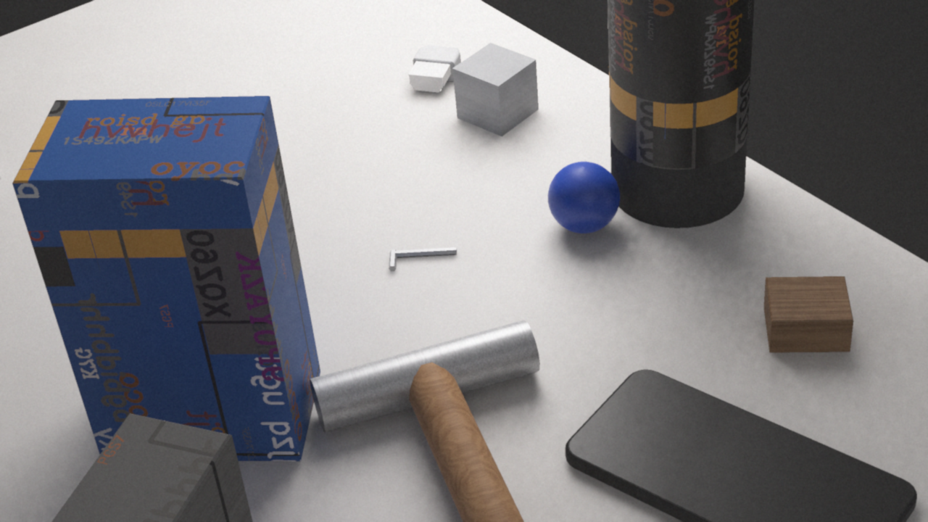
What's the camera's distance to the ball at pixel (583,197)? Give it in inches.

About 32.3 in.

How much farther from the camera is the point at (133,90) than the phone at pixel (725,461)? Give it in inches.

About 12.1 in.

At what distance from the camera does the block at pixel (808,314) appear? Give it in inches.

About 29.5 in.

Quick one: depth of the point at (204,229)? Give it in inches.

About 25.2 in.

